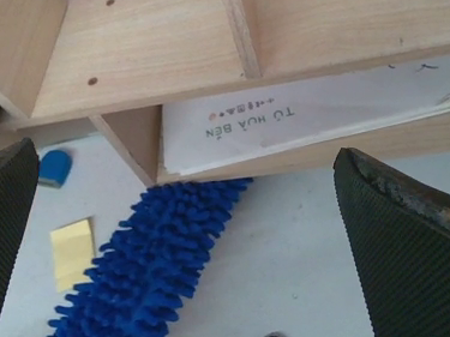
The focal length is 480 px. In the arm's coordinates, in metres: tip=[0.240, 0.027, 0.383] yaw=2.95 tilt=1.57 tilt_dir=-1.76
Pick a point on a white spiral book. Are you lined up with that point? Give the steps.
White spiral book: at (214, 131)
Going straight down, the gripper lands at: (266, 289)
Gap right in the picture ≈ -0.055 m
Gap up in the picture ≈ 0.186 m
Picture right, in the arm's axes = (cos(yaw), sin(yaw)) = (cos(2.95), sin(2.95)) = (-0.982, 0.190)
Picture up, in the arm's axes = (-sin(yaw), cos(yaw)) = (-0.190, -0.982)
Move = gap right × picture right + gap up × picture up = -0.055 × (-0.982, 0.190) + 0.186 × (-0.190, -0.982) = (0.019, -0.193) m
Target = tip + move = (0.240, 0.027) + (0.019, -0.193) = (0.259, -0.166) m
Length of the move = √(0.019² + (-0.193)²) = 0.194 m
Lined up (within 0.02 m)? 0.194 ≥ 0.02, so no
